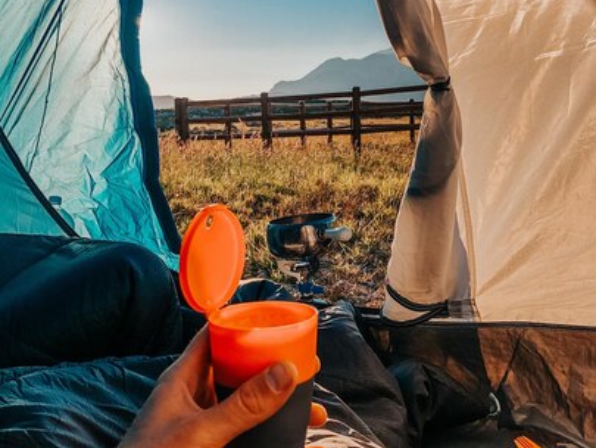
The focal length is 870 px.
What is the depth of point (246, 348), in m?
0.567
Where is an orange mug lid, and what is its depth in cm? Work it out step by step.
Position in the image: (211, 258)
Opposite edges: (203, 311), (220, 205)
Apparent size = √((220 - 203)² + (311 - 205)²) = 107 px
Physical size ≈ 7.5 cm
Depth = focal length × physical size / apparent size = 870 × 7.5 / 107 = 61.0 cm
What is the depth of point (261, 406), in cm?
55.7
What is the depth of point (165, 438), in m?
0.556
